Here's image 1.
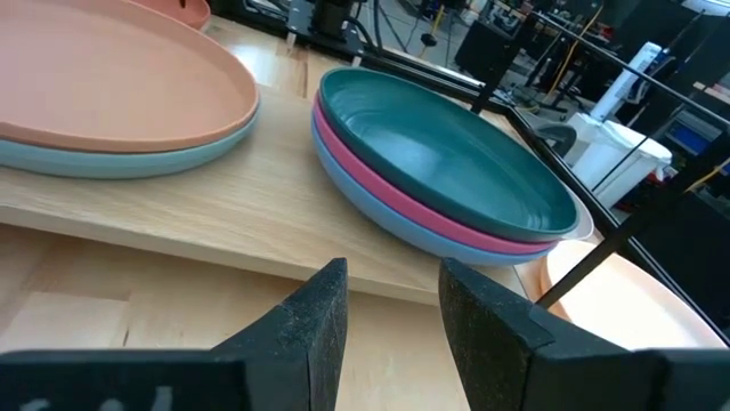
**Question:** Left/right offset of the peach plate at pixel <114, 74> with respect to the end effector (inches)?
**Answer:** 7 inches to the left

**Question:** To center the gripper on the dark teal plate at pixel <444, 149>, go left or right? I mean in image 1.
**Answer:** Right

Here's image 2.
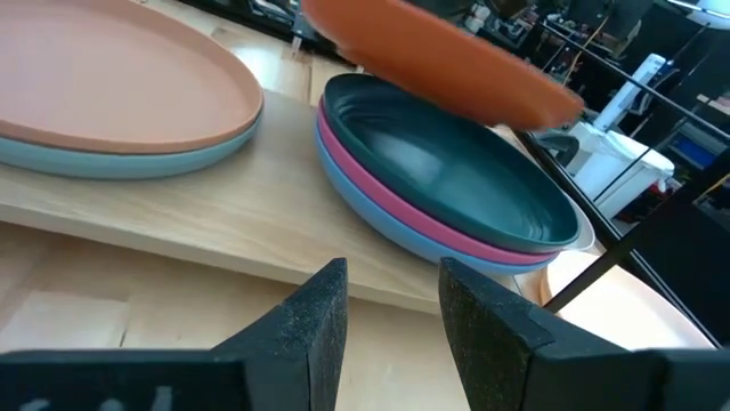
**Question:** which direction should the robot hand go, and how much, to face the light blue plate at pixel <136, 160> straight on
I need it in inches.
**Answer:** 5 inches to the left, 1 inch up

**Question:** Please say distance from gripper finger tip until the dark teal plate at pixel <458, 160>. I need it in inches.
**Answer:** Approx. 9 inches

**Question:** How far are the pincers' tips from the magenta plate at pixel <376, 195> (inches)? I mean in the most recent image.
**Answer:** Approx. 3 inches

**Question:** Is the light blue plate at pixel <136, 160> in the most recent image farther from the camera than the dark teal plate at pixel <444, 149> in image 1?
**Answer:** No

